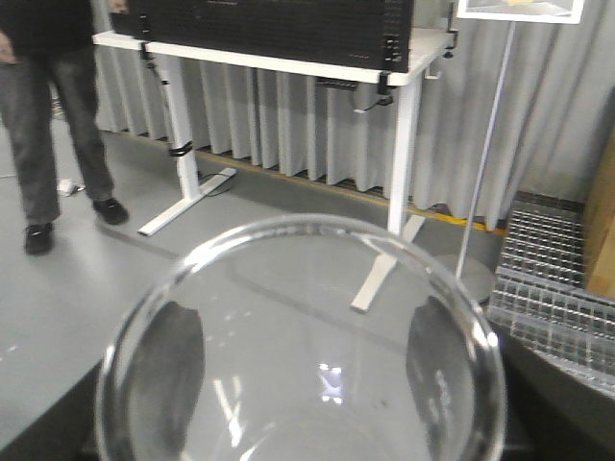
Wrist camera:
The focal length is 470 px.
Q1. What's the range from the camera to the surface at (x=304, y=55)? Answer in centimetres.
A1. 138.3 cm.

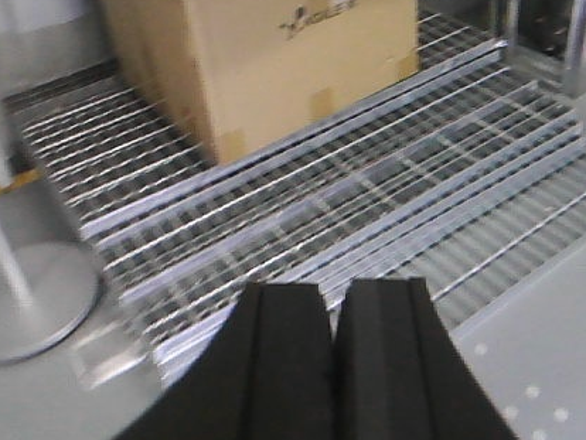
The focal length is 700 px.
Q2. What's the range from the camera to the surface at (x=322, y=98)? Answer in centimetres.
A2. 133.3 cm.

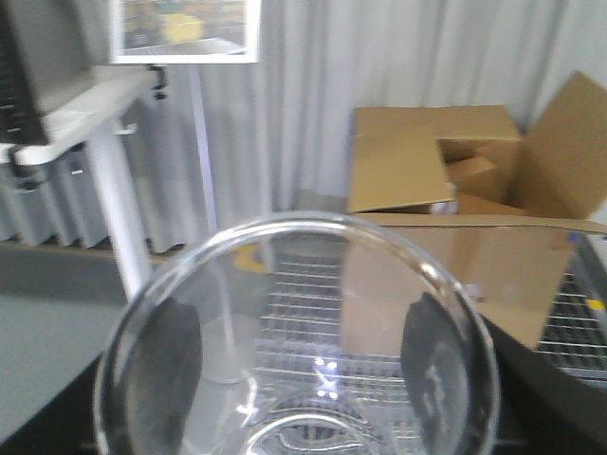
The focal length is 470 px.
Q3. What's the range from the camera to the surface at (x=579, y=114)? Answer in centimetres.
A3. 115.4 cm.

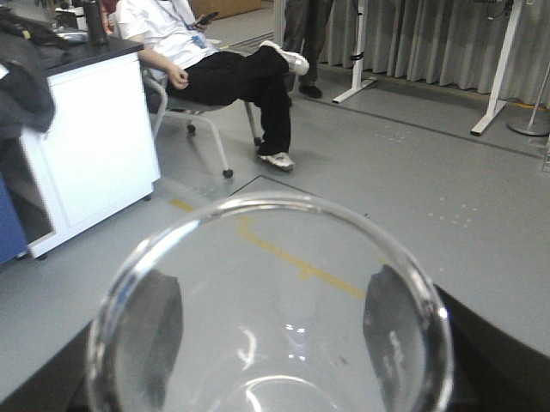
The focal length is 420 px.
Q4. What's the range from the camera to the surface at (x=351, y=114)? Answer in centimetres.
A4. 309.9 cm.

